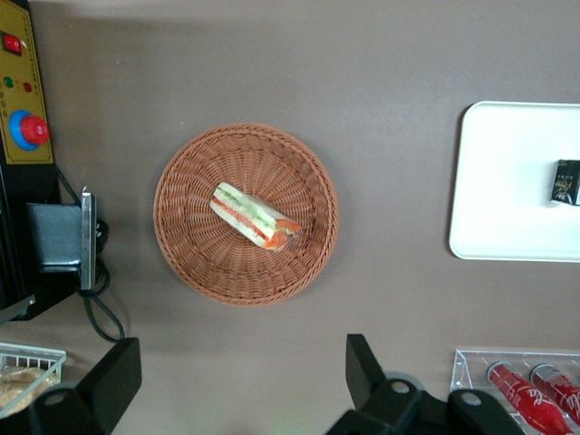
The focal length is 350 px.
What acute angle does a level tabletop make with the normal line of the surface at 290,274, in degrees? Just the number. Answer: 41
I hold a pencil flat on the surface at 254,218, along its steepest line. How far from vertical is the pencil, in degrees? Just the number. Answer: 49
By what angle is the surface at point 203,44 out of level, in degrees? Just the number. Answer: 0
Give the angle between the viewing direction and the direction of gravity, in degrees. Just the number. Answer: 10
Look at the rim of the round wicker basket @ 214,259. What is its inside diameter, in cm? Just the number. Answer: 27.6
